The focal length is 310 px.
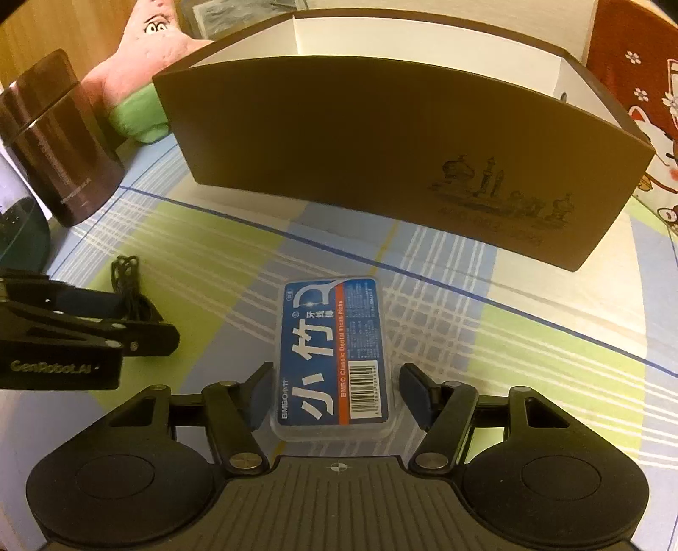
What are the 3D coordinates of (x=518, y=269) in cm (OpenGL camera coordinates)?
(12.5, 1.6, -19.4)

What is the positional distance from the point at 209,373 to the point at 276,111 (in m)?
0.165

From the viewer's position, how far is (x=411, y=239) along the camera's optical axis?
214 mm

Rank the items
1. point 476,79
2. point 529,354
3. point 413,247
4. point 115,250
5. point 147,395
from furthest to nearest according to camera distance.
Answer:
point 115,250, point 413,247, point 529,354, point 476,79, point 147,395

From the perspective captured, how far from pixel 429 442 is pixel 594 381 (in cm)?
16.6

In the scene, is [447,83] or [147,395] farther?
[447,83]

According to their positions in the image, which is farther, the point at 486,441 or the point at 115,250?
the point at 115,250

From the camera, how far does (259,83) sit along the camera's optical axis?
157mm

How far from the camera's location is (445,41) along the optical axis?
10.31 inches

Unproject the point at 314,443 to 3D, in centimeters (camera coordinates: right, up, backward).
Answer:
(-1.2, -7.6, -14.6)

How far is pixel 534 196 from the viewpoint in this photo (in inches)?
6.16

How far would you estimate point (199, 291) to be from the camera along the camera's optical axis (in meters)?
0.203

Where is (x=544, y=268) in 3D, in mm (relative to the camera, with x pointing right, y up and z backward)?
(148, 17, -193)

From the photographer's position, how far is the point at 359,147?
0.591ft

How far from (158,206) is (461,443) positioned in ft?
0.997

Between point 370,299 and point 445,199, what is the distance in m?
0.096

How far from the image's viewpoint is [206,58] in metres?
0.209

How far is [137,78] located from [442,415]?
0.416 metres

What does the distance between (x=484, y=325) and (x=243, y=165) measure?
0.208 meters

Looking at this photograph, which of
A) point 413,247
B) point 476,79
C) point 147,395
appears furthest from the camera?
point 413,247

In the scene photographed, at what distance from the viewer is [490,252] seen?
0.667ft

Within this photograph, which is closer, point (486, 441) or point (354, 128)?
point (486, 441)

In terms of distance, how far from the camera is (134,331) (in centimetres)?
13.1
